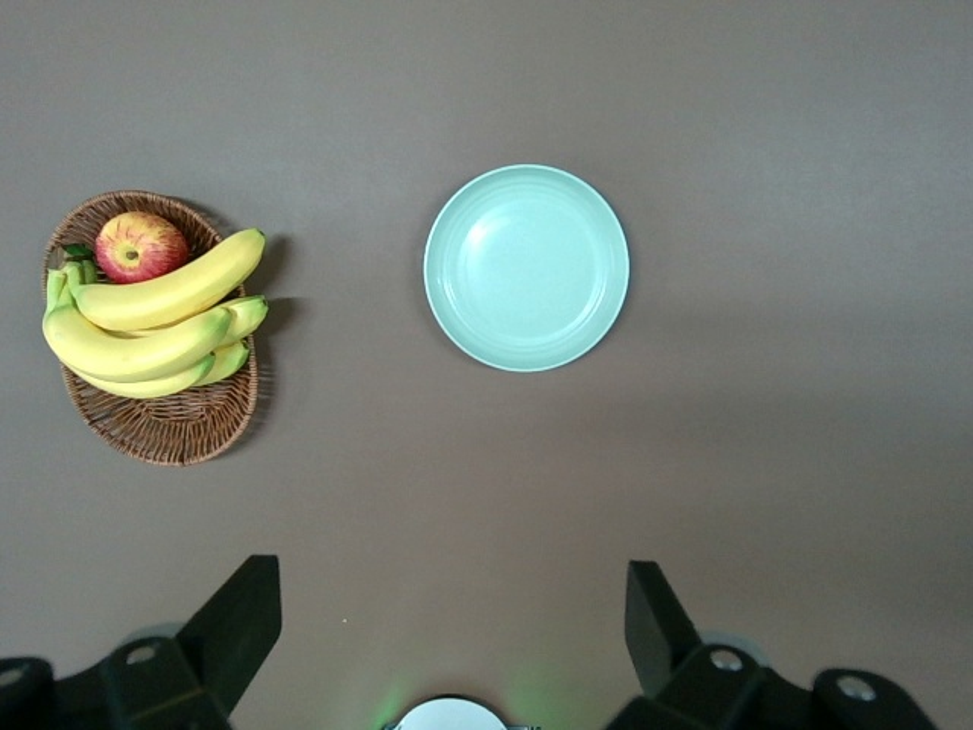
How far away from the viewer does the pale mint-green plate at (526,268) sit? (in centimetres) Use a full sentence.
From where the picture was taken, the pale mint-green plate at (526,268) is about 59.2 cm away.
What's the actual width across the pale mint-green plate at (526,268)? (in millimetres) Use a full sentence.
Side to side, the width of the pale mint-green plate at (526,268) is about 200 mm.
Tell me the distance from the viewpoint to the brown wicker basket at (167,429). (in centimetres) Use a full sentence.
The camera sees the brown wicker basket at (167,429) at a depth of 63.4 cm.
